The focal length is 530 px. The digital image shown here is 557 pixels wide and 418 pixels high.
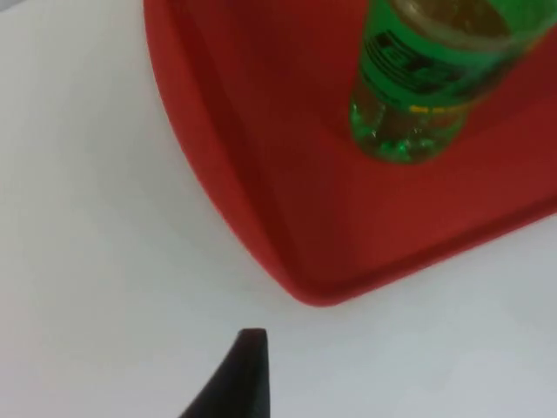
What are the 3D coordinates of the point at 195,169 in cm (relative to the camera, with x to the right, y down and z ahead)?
(-4.8, -2.8, 29.8)

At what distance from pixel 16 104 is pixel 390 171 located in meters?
0.236

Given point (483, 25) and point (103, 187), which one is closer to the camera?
point (483, 25)

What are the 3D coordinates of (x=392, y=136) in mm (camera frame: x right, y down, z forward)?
(55, -41, 268)

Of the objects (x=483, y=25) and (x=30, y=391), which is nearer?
(x=483, y=25)

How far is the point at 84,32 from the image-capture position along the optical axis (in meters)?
0.341

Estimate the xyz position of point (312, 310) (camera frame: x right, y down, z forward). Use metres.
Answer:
(0.018, 0.054, 0.311)

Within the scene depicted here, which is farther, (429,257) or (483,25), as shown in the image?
(429,257)

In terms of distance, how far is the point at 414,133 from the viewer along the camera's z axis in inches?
10.05

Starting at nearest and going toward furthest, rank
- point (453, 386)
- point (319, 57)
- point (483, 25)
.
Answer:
point (483, 25) < point (453, 386) < point (319, 57)

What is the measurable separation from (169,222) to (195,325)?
6.3cm

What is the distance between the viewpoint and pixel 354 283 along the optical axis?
304 mm

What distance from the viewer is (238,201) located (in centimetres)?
29.5

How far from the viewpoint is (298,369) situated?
30.8cm

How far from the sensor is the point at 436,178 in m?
0.312

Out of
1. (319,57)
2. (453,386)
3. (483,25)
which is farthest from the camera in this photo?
(319,57)

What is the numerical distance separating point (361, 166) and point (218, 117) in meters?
0.088

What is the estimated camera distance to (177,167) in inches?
12.89

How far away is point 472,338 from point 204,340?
0.501ft

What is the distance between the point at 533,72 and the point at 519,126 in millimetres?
34

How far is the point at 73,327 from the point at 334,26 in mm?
239

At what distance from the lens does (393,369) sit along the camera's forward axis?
304 mm

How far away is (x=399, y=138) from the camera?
26.6 centimetres
